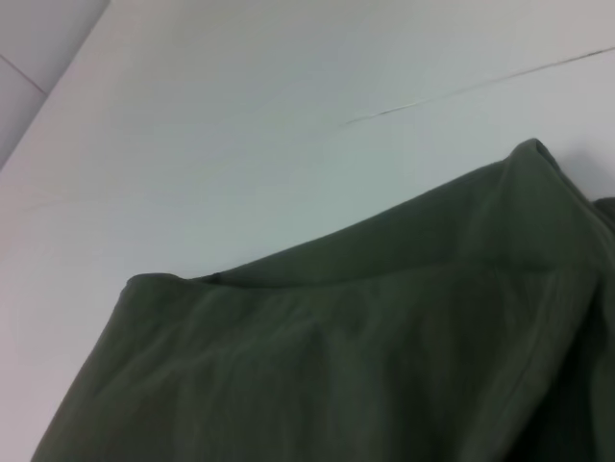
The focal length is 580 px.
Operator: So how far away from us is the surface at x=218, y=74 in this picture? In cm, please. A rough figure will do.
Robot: 54 centimetres.
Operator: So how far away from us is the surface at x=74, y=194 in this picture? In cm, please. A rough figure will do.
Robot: 57 centimetres.
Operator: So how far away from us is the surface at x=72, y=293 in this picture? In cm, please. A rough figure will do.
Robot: 46 centimetres.
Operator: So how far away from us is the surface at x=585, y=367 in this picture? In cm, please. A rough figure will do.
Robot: 19 centimetres.
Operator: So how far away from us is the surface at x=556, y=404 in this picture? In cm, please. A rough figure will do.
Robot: 19 centimetres.
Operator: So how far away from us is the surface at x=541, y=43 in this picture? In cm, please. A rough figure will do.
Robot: 32 centimetres.
